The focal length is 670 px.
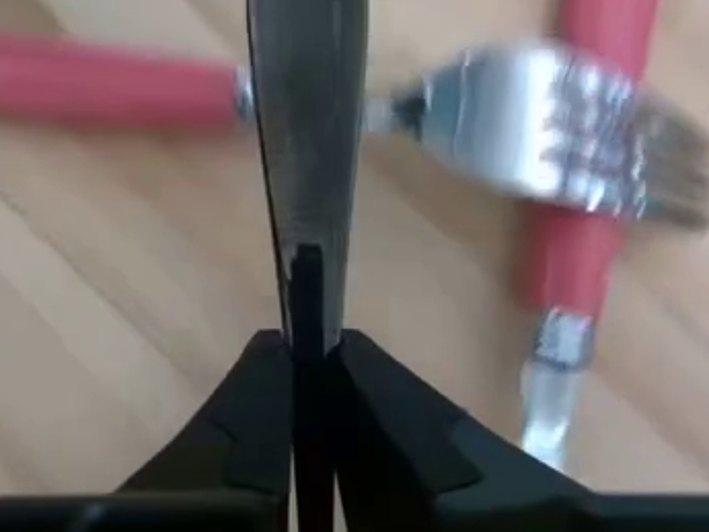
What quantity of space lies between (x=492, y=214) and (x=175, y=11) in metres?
0.081

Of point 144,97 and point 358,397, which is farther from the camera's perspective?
point 144,97

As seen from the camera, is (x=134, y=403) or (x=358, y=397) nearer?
(x=358, y=397)

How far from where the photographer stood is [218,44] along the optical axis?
140 millimetres

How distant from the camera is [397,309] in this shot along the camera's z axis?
0.444 feet

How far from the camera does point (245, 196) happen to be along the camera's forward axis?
0.135m

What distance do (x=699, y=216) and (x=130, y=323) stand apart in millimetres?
115

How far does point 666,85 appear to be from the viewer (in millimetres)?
151

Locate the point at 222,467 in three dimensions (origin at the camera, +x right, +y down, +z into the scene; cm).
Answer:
(-1.2, 1.9, 6.2)

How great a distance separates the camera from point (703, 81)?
0.153m

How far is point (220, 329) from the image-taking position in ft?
0.427

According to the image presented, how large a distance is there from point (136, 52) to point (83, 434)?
8.0cm

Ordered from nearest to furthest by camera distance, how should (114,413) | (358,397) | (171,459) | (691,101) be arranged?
1. (171,459)
2. (358,397)
3. (114,413)
4. (691,101)

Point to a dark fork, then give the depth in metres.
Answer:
(307, 54), 0.087 metres

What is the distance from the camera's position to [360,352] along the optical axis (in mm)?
97

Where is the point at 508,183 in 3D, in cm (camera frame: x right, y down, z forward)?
(2.7, -1.5, 12.6)

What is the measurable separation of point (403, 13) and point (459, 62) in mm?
29

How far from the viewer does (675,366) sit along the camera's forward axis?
141mm
